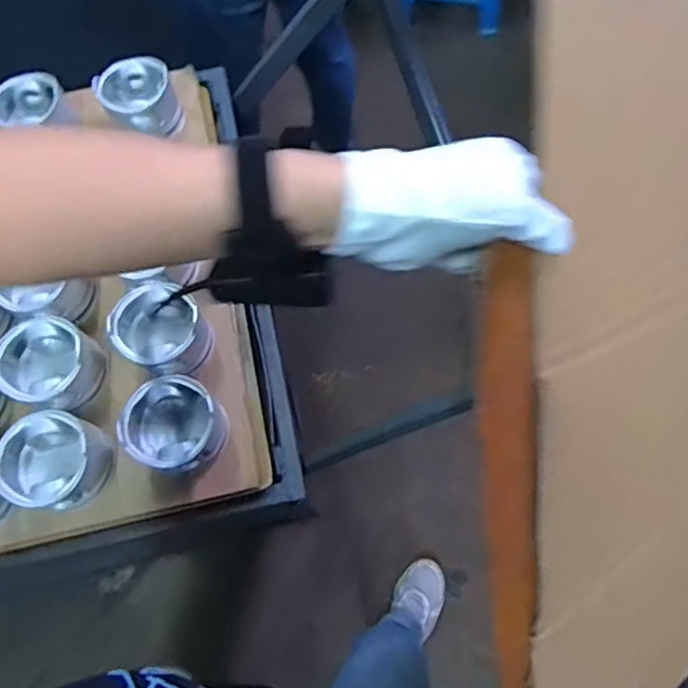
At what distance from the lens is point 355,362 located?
151.3 cm

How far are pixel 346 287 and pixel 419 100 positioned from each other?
734 mm

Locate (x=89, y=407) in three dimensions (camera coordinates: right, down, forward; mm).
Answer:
(-314, 78, 764)

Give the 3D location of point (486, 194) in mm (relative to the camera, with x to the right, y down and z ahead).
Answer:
(68, -72, 285)

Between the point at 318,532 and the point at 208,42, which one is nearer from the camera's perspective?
the point at 208,42

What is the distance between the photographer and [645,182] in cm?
77.7

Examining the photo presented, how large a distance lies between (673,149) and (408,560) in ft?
3.086

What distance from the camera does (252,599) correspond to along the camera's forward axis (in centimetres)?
132.5

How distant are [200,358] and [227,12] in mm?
687

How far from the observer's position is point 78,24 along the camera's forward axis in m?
1.415

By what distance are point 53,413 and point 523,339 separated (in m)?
0.557

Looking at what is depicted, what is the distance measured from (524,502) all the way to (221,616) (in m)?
1.114

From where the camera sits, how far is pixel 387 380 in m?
1.516

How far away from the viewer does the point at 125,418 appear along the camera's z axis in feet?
2.235

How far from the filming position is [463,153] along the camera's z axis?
0.291m

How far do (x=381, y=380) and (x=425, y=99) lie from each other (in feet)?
2.835

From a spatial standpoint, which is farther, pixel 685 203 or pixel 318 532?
pixel 318 532

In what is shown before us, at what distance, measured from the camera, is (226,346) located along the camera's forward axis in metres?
0.792

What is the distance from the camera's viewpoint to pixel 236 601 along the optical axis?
1.323 m

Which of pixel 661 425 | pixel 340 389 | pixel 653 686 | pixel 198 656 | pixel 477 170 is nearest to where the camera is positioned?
pixel 477 170

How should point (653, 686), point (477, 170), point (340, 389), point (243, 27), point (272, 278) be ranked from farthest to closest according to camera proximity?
point (340, 389)
point (243, 27)
point (653, 686)
point (272, 278)
point (477, 170)

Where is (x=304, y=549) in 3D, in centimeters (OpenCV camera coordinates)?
(-8.4, 44.2, 134.4)

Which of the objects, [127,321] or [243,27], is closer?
[127,321]
